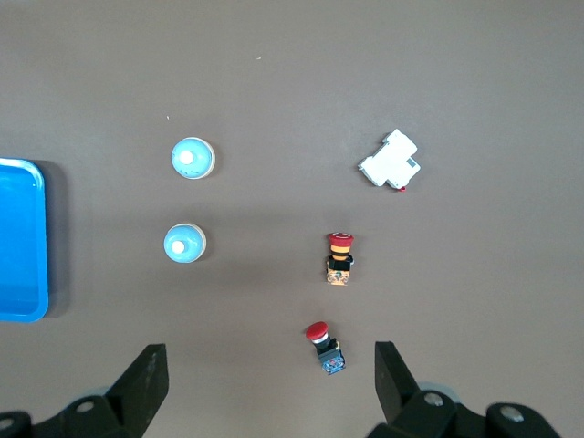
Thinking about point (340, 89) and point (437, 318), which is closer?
point (340, 89)

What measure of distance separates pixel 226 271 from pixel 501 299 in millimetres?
447

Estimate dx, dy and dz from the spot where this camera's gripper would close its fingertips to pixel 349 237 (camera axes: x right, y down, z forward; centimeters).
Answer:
(9.4, -3.4, 37.1)

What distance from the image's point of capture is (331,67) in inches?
20.82

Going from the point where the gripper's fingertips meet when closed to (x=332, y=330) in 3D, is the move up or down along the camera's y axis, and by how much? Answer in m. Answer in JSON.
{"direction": "down", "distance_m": 0.123}

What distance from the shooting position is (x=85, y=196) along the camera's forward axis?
0.570 metres

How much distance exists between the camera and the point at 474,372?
58.4cm

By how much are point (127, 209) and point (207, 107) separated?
8.26 inches

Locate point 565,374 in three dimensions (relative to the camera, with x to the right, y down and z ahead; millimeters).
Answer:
(448, 255, 578)

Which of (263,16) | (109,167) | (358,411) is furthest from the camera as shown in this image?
(358,411)

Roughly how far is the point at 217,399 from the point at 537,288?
0.561m

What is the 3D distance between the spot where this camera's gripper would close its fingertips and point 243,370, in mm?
484

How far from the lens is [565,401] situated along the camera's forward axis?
1.917ft

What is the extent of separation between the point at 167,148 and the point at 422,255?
439 mm

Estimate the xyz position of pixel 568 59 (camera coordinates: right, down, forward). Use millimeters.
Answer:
(402, -236, 514)

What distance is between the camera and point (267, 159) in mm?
551

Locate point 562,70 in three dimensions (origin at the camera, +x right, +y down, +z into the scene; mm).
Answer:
(396, -221, 517)

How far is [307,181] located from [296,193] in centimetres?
2.7

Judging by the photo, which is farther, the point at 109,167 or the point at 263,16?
the point at 109,167

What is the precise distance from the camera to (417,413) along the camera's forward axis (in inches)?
3.84

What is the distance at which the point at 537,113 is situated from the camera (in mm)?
526

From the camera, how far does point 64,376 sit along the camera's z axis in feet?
2.012

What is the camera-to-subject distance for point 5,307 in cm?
58.3

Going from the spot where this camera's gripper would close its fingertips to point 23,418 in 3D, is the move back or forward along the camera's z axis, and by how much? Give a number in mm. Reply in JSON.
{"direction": "back", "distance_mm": 62}

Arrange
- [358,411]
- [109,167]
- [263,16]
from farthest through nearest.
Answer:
1. [358,411]
2. [109,167]
3. [263,16]

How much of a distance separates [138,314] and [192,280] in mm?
113

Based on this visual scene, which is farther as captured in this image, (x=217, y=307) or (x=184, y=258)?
(x=217, y=307)
